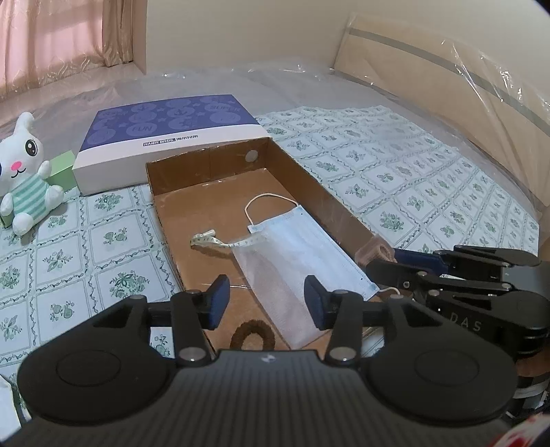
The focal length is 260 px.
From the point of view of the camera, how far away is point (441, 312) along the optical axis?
0.11m

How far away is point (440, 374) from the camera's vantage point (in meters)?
0.04

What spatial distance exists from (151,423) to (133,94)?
94.9cm

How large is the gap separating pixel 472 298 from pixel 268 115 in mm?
660

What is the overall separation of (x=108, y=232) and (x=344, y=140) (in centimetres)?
54.9

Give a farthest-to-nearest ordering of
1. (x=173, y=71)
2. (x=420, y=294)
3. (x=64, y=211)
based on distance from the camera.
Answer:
(x=173, y=71) > (x=64, y=211) > (x=420, y=294)

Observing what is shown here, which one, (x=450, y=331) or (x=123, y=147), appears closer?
(x=450, y=331)

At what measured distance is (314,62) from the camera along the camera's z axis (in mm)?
1421

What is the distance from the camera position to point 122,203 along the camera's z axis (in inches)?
14.32

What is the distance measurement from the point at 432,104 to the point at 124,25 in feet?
6.37

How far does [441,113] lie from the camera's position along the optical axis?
3.435ft

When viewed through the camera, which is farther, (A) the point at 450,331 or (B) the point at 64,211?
(B) the point at 64,211

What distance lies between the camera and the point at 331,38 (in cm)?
135.7

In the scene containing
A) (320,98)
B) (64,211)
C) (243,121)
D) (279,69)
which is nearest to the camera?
(64,211)

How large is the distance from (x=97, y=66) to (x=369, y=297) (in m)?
2.00

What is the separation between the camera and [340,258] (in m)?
0.33

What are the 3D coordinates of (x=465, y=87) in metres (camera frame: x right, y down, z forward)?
(0.988, -0.656, 0.875)

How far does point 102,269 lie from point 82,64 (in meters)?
1.80

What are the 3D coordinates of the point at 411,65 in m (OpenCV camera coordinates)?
(0.807, -0.862, 1.090)

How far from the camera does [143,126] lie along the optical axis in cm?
43.3

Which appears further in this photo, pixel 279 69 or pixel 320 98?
pixel 279 69

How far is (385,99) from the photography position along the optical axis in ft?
3.63

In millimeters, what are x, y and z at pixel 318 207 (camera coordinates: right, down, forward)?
(72, -15, 364)
